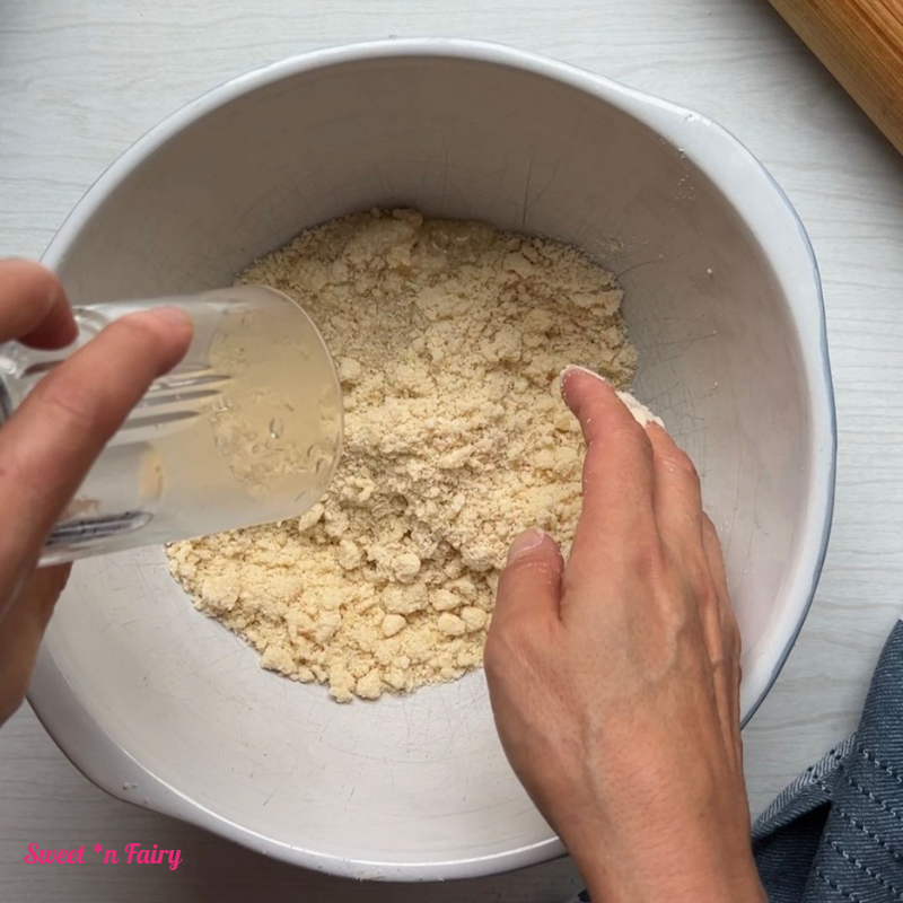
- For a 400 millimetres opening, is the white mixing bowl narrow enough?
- yes
